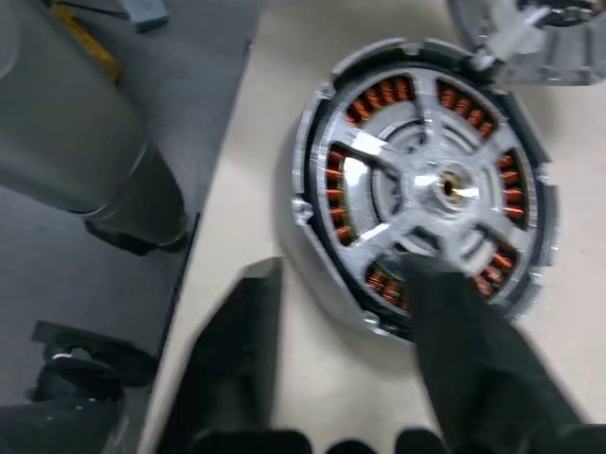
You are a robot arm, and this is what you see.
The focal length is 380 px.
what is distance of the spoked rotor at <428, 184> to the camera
0.116 meters
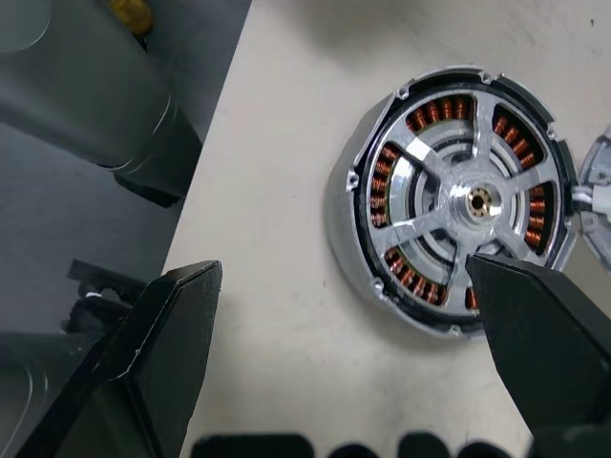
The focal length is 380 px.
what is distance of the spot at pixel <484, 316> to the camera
0.095 meters
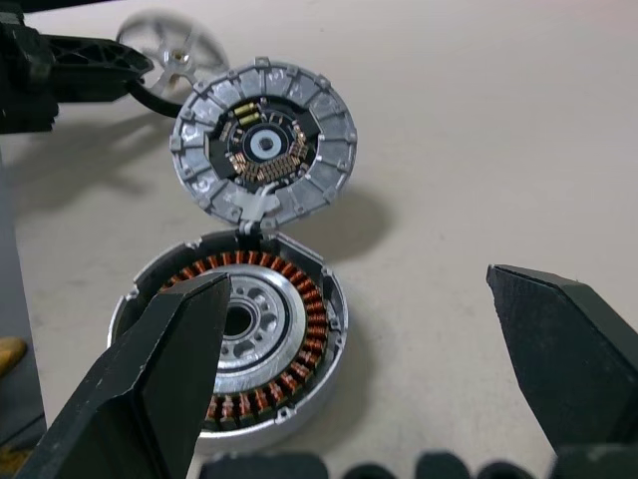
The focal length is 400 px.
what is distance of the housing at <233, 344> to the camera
0.155 meters
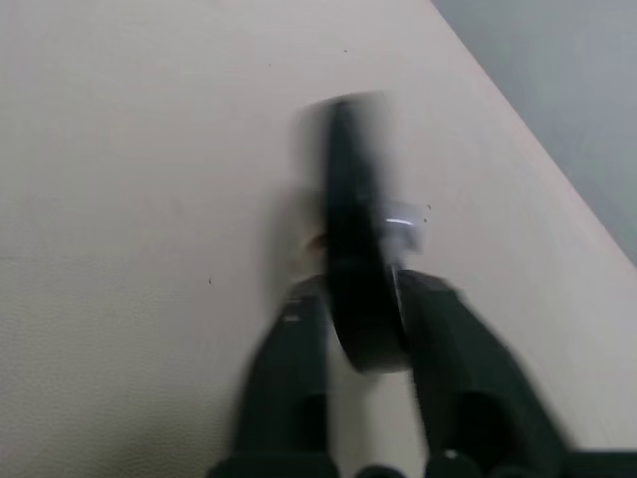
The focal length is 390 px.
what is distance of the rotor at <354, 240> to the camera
0.096 meters
